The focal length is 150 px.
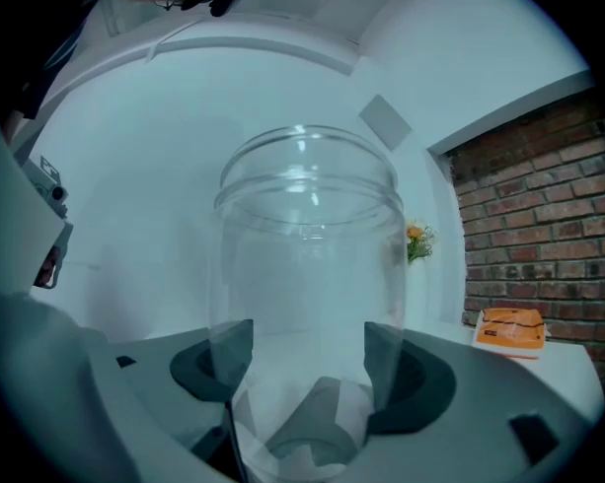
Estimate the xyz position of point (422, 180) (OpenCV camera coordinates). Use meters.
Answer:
(0.434, -0.223, 0.427)

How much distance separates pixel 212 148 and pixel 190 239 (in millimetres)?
262

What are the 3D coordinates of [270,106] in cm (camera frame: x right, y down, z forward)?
(-11.7, -48.3, 42.4)

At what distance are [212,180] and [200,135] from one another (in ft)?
0.577

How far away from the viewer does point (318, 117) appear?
1.564 ft

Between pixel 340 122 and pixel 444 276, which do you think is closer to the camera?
pixel 444 276

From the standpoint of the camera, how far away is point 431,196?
0.397 metres

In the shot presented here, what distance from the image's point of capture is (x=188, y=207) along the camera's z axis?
0.313m

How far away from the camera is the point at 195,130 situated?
340mm

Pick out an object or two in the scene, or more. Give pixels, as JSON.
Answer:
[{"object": "cup", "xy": [307, 289]}]

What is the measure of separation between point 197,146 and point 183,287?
38.2cm

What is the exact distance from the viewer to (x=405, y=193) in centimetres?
50.0

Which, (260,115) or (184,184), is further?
(260,115)

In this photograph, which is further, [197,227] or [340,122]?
[340,122]

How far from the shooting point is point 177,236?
0.297 m

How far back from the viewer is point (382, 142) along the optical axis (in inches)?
22.13

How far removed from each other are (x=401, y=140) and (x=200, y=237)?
0.809 meters

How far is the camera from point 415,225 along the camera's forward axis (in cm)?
35.4
